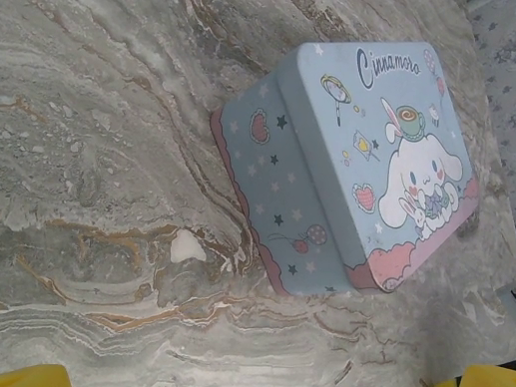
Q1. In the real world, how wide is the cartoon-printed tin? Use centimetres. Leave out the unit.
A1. 12.5

